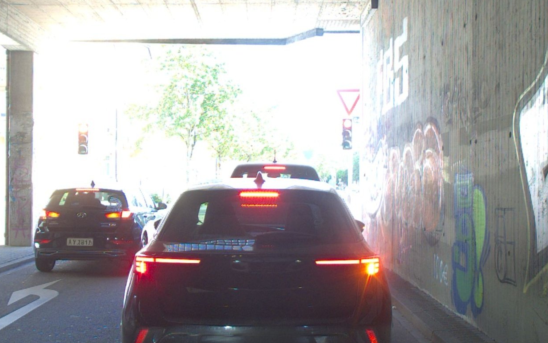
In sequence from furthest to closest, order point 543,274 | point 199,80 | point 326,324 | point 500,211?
point 199,80
point 500,211
point 543,274
point 326,324

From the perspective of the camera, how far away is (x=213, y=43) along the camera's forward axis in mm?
17678

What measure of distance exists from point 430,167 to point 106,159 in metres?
51.7

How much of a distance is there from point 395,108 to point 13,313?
679cm

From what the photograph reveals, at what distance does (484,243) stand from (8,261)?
8.93 metres

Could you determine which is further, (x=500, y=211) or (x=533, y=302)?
(x=500, y=211)

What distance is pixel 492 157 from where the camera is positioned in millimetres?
6849

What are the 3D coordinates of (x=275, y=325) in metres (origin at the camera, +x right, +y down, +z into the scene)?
(0.01, 0.86, 4.21)

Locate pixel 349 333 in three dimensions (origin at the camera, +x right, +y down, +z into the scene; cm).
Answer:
(47, 95, 440)

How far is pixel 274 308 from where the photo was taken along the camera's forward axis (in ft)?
13.9

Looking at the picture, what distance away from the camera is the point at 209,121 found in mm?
62368

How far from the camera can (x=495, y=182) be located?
679 centimetres

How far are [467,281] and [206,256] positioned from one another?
166 inches

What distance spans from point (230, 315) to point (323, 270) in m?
0.68

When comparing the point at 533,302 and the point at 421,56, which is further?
the point at 421,56

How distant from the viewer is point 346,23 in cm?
1597

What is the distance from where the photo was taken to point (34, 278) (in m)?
11.2

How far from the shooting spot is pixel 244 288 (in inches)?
167

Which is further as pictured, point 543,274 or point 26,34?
point 26,34

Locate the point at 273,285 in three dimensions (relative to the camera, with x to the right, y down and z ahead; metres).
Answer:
(0.00, 0.65, 4.28)

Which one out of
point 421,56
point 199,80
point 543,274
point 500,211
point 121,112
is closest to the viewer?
point 543,274

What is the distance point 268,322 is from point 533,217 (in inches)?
107

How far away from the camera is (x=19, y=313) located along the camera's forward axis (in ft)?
26.9
